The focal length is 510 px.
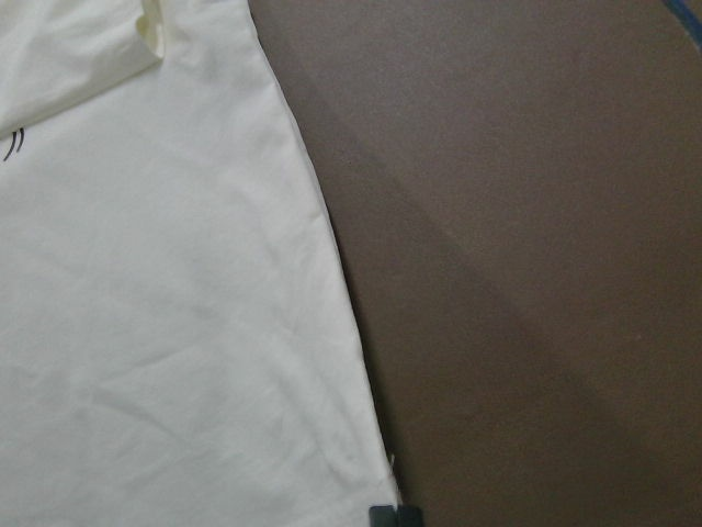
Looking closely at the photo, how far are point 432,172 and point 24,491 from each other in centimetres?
25.8

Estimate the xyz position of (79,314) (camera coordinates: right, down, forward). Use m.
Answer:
(-0.143, 0.028, 0.266)

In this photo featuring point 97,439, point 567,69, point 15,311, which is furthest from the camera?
point 15,311

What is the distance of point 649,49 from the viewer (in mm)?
223

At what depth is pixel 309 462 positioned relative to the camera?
0.739ft

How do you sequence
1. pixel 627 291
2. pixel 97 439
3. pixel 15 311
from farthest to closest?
pixel 15 311, pixel 97 439, pixel 627 291

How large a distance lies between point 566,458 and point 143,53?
288 millimetres

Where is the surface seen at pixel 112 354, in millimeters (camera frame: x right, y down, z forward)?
(-122, 47, 258)

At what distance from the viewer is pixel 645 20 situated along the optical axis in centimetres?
22.6

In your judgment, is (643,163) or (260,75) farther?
(260,75)

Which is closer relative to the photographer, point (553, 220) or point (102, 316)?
point (553, 220)

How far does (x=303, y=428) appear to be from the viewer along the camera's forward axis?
228 mm

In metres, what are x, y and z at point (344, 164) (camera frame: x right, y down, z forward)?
(-0.004, -0.048, 0.247)

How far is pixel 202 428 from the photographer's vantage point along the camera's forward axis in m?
0.240

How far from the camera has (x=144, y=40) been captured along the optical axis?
277mm

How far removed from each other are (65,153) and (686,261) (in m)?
0.314

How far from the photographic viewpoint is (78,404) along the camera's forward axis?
257 mm

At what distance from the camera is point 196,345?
0.248 m

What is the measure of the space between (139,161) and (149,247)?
1.90 inches

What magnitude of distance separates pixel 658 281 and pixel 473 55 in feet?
0.429

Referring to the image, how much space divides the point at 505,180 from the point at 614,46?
0.255 ft

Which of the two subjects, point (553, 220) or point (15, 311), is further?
point (15, 311)

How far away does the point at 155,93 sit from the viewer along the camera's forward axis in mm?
277
